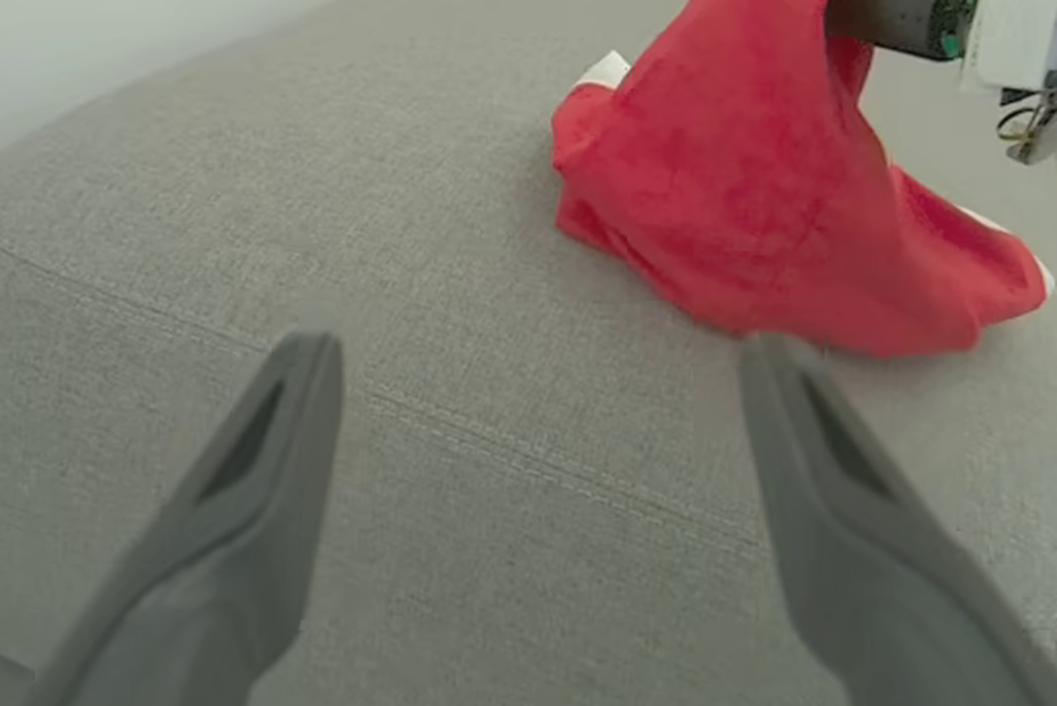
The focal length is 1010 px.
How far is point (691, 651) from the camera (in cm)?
35.3
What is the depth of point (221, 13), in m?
0.750
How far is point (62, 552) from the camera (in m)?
0.420
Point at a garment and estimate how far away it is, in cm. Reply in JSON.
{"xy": [739, 186], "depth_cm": 37.1}
